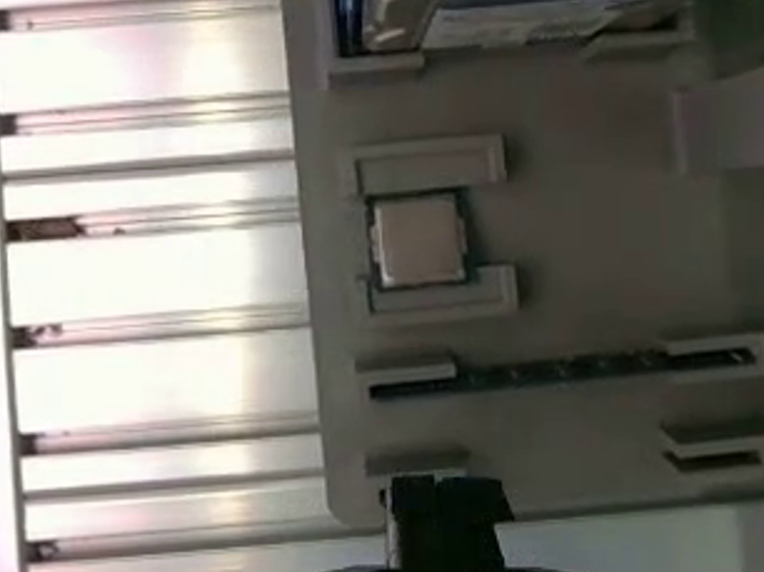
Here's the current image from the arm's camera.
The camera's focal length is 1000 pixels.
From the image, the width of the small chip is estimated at 3.3 centimeters.
